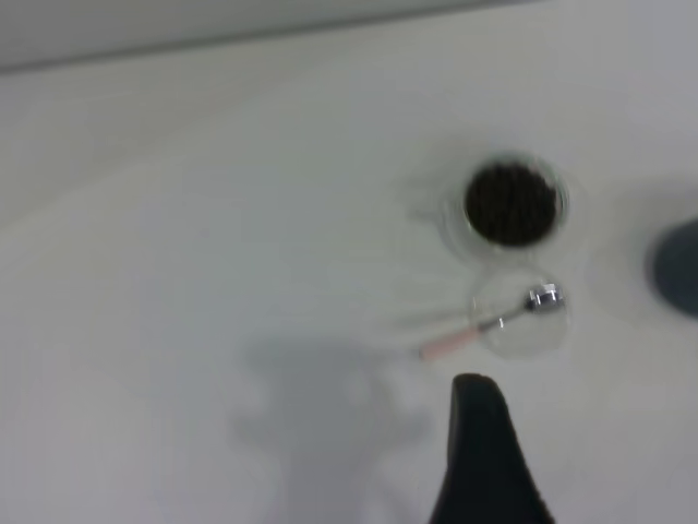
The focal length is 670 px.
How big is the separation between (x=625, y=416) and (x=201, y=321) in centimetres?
38.5

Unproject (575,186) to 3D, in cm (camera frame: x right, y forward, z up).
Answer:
(20.3, 62.5, 7.8)

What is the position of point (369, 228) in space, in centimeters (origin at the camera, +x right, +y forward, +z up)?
(1.1, 62.0, 3.8)

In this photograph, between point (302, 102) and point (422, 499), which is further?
point (302, 102)

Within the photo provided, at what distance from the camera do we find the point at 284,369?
0.599m

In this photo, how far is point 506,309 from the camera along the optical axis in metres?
0.605

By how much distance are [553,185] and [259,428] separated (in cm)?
32.9

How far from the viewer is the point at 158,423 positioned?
593 millimetres

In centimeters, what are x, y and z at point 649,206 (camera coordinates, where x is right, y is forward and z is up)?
(26.9, 62.1, 5.8)

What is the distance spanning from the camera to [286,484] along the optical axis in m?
0.583

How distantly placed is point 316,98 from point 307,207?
0.358ft

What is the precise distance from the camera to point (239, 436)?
1.936 feet

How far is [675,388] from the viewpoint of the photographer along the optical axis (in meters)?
0.592

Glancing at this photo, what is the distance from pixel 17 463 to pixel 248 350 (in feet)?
0.722

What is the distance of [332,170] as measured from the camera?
2.070 feet

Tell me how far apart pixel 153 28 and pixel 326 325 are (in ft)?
1.092

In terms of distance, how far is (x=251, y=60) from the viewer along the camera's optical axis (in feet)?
2.145

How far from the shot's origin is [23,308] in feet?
2.004

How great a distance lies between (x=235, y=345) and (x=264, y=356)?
0.029 m
